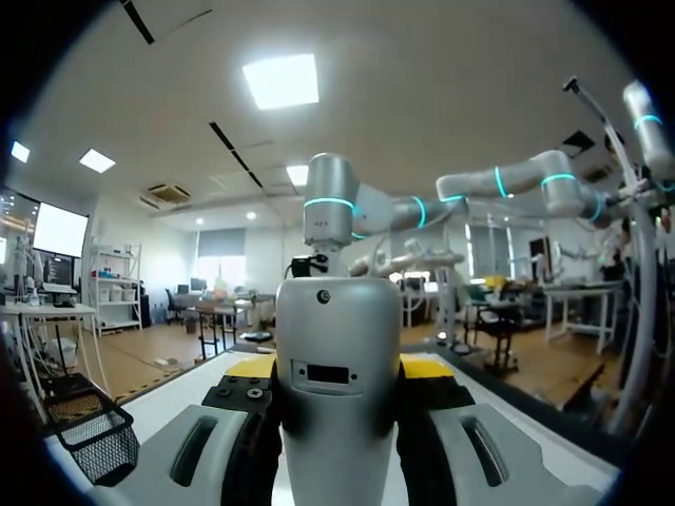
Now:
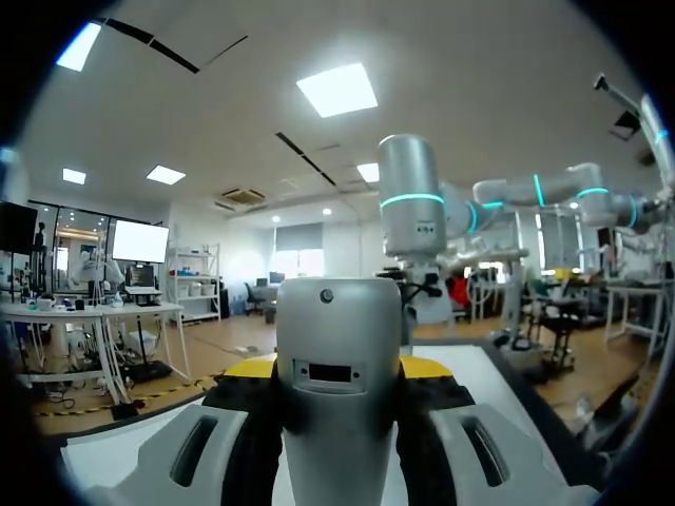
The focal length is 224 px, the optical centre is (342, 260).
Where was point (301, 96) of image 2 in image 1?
[243, 83]
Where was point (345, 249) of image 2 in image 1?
[268, 256]
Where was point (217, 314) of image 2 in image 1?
[138, 322]
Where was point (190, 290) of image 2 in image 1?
[111, 294]
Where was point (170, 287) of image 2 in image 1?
[91, 290]
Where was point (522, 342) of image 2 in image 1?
[461, 347]
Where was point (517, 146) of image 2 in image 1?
[456, 157]
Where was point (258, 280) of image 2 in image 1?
[180, 287]
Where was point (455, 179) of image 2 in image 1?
[386, 188]
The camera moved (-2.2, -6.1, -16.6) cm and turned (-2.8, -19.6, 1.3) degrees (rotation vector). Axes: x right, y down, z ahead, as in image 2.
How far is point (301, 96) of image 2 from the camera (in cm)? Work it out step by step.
In image 1: (243, 83)
Lens distortion: too large to triangulate
Depth by eye ≈ 167.0 cm
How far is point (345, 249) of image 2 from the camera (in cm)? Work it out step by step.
In image 1: (268, 256)
Lens distortion: small
With the camera's turn undone = (268, 256) rotated by (2.8, 19.6, -1.3) degrees = (347, 246)
Parallax in y = 246 - 249 = -3 px, too small to triangulate
Depth by eye ≈ 535.0 cm
